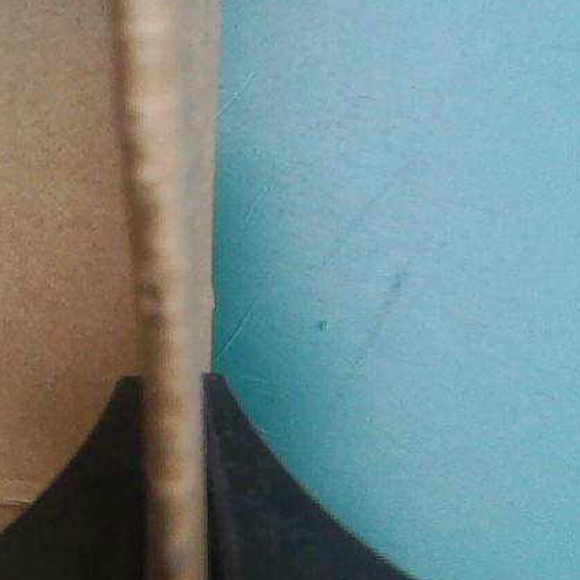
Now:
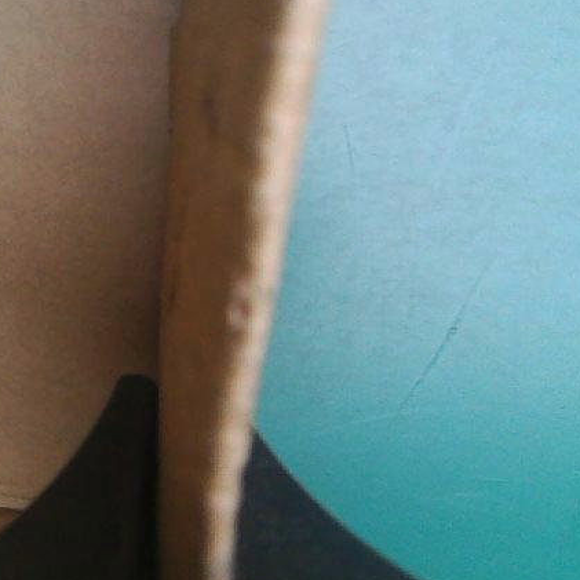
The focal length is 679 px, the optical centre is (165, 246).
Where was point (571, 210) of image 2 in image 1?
[297, 263]
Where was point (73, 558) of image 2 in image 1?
on the gripper
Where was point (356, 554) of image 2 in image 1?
on the gripper
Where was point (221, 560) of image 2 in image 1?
on the gripper
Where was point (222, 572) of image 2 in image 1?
on the gripper
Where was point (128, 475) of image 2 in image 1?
on the gripper
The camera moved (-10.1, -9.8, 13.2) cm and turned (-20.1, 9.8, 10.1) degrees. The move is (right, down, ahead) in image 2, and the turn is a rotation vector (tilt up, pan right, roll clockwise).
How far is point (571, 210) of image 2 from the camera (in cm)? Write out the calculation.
Match in image 1: (297, 263)
Lens distortion: small
With the camera's turn undone = (297, 263) rotated by (20.1, -9.8, -10.1) degrees = (162, 5)
Parallax in x = 162 - 571 = -409 px
Pixels from centre = 162 - 165 = -3 px
Depth = (focal length · move right - pixels from centre · move ahead) / parallax = (679 · (-10.1) - (-3) · 13.2) / (-409) = (-6857.9 - (-39.6)) / (-409) = -6818.3 / (-409) = 16.7 cm
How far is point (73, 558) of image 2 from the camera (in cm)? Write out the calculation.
Match in image 1: it moves with the camera, so can't triangulate
Depth ≈ 6.7 cm
